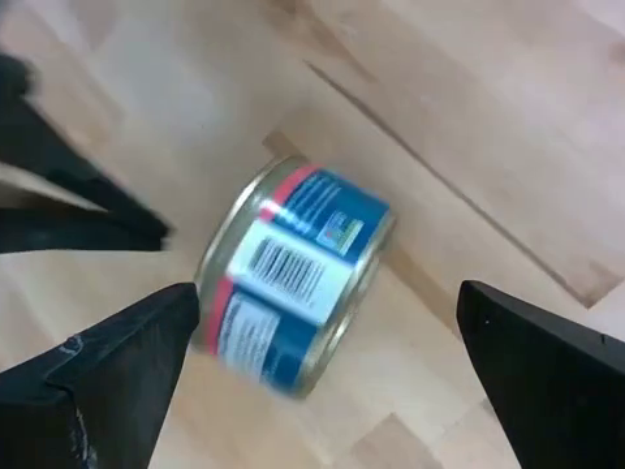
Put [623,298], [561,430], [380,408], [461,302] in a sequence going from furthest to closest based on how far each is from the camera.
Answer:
[380,408] → [623,298] → [461,302] → [561,430]

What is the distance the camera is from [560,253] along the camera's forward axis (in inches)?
6.86

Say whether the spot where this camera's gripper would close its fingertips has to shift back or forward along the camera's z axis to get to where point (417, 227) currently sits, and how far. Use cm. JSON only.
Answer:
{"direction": "forward", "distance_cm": 8.2}

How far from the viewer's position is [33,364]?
0.062m

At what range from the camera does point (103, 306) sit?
0.242 m

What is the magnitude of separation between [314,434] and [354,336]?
0.168 ft

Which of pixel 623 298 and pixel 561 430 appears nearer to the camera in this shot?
pixel 561 430

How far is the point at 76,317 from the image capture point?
0.813 feet

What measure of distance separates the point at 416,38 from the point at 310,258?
0.427 ft

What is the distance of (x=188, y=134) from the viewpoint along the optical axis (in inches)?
9.06

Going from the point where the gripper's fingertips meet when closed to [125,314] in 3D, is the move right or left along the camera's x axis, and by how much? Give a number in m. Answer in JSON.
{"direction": "left", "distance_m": 0.042}

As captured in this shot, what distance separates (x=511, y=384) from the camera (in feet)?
0.289

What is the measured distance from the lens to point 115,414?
0.067 m

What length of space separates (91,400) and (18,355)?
26.0 centimetres

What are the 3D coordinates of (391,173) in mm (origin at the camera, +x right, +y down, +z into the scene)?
(36, -28, 196)

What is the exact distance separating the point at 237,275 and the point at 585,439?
3.45 inches

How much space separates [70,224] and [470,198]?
15.8 centimetres

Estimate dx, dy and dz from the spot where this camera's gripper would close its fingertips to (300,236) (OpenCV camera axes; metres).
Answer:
(-0.009, -0.017, 0.015)

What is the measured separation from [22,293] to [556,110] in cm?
31.2

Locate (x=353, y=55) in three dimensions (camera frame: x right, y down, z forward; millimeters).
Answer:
(19, -86, 204)

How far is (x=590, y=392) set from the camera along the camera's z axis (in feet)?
0.227

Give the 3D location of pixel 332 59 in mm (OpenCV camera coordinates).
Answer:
(10, -86, 207)

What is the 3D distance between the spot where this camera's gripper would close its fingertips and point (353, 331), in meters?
0.093

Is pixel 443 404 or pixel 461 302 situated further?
pixel 443 404

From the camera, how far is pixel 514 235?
0.180 meters

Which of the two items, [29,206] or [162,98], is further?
[162,98]

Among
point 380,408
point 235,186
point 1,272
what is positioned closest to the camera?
point 380,408
